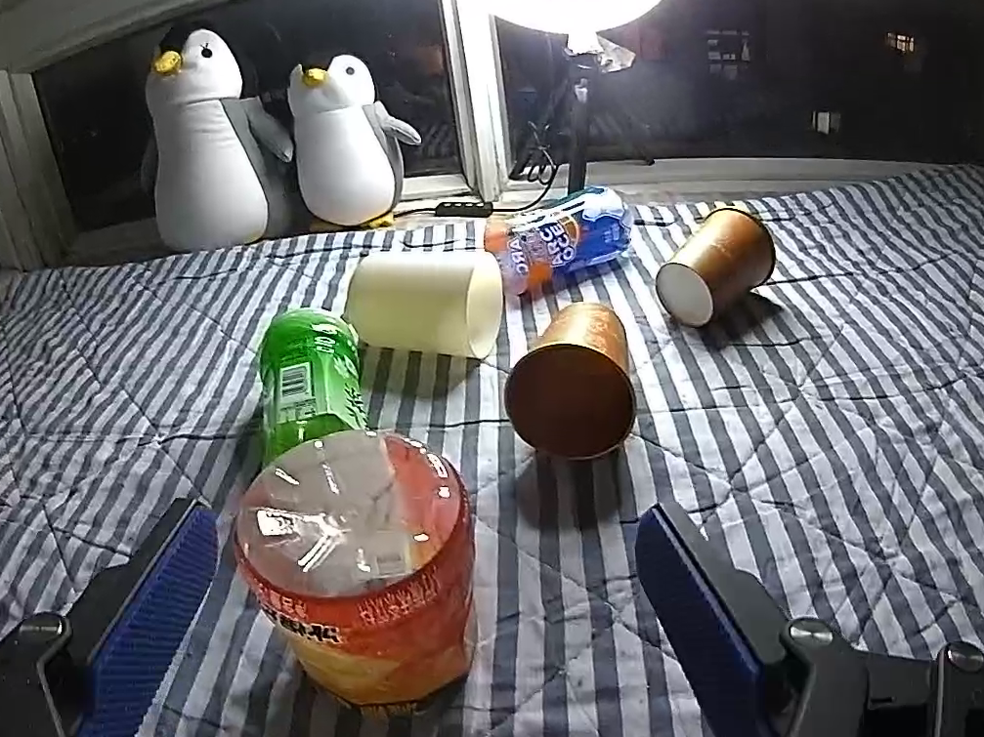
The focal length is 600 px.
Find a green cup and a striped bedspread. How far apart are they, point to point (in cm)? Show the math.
Green cup: at (309, 384), depth ≈ 33.9 cm
Striped bedspread: at (861, 447), depth ≈ 29.0 cm
Difference in the image plane ≈ 33.2 cm
Depth difference = 33.9 − 29.0 = 4.9 cm
Total distance = √(difference in the image plane² + depth difference²) = √(33.2² + 4.9²) = 33.6 cm
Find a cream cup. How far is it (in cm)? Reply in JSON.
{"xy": [426, 306], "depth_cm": 41.0}
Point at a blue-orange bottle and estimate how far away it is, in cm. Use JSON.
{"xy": [558, 237], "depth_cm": 48.4}
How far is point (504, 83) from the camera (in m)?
0.696
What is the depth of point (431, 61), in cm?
71.2
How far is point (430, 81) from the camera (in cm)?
72.6
